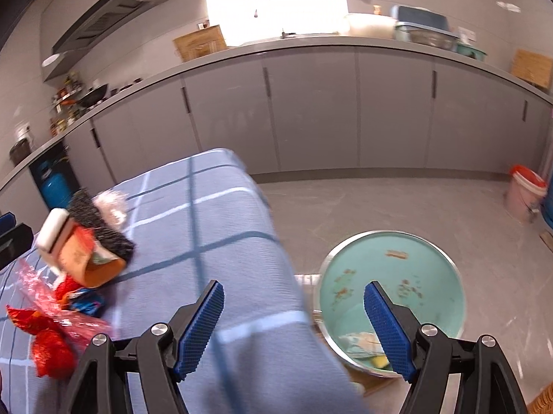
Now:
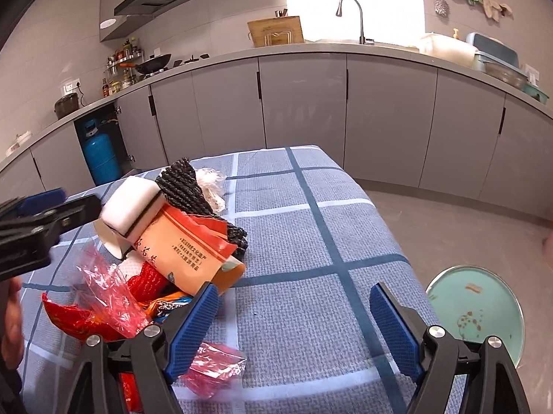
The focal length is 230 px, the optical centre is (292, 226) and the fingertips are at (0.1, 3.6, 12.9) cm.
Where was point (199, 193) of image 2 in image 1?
[95, 212]
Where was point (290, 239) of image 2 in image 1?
[167, 235]
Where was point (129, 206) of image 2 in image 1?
[49, 231]
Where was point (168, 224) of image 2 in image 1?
[74, 240]
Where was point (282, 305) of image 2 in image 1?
[150, 289]
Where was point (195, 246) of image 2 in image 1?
[85, 253]
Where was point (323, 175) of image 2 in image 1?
[210, 174]
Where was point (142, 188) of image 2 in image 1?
[56, 216]
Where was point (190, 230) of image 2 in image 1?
[85, 242]
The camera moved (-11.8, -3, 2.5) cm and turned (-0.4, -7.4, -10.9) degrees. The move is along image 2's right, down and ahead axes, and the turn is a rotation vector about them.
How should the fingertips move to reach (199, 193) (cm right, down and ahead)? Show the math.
Match in image 1: (95, 212)
Lens distortion: too large to triangulate
Depth ≈ 20.7 cm
Right of the camera ≈ -9.0 cm
Down from the camera ≈ -3.1 cm
From the fingertips = (right, down, depth) − fingertips = (-9.0, -3.1, 20.7) − (0.1, 3.6, 12.9) = (-9.1, -6.7, 7.8) cm
Between the fingers? no
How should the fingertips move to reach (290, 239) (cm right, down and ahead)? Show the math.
Match in image 1: (167, 235)
Lens distortion: too large to triangulate
Depth ≈ 24.5 cm
Right of the camera = (x − centre x) × depth / focal length = (290 − 292) × 24.5 / 230 = -0.2 cm
Down from the camera = (y − centre y) × depth / focal length = (239 − 226) × 24.5 / 230 = 1.4 cm
From the fingertips = (right, down, depth) − fingertips = (-0.2, 1.4, 24.5) − (0.1, 3.6, 12.9) = (-0.3, -2.2, 11.6) cm
Between the fingers? no
